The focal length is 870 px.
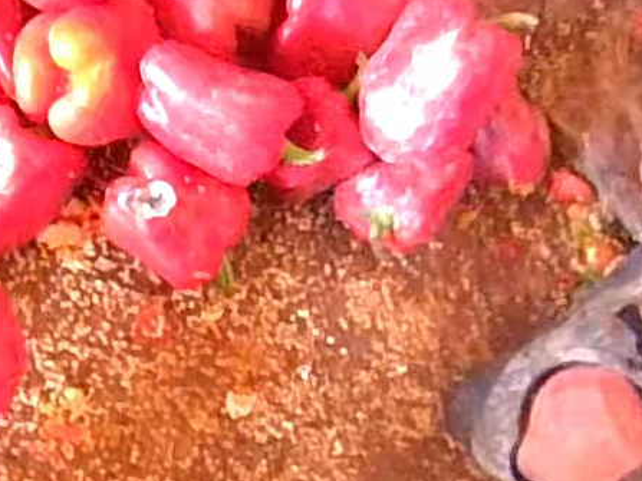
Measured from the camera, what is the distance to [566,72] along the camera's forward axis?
2.413 ft

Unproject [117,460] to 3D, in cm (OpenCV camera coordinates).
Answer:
(-15.3, 16.7, 64.1)

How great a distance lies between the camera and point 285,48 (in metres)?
0.647

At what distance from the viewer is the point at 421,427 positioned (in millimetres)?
715

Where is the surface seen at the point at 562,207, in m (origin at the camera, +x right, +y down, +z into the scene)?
(0.188, -0.026, 0.755)

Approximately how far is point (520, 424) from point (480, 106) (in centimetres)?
22.4

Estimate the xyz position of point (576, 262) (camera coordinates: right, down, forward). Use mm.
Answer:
(199, 18, 756)

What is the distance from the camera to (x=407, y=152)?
611 millimetres

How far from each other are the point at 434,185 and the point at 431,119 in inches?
2.93

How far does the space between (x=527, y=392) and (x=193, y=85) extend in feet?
1.057

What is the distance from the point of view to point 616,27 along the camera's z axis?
75.8 cm

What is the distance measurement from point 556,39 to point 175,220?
0.342m

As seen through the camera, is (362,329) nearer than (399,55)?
No

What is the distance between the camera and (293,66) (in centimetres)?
65.3

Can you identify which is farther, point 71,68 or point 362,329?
point 362,329

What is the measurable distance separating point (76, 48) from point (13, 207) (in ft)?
0.386

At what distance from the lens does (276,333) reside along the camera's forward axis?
68.8 centimetres

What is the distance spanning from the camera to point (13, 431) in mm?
622

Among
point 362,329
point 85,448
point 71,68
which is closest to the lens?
point 71,68

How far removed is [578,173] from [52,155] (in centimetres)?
41.5

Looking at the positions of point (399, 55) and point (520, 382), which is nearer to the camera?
point (399, 55)

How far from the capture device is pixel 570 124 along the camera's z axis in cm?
73.3

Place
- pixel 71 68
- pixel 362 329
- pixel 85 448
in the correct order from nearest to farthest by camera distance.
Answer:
pixel 71 68 < pixel 85 448 < pixel 362 329
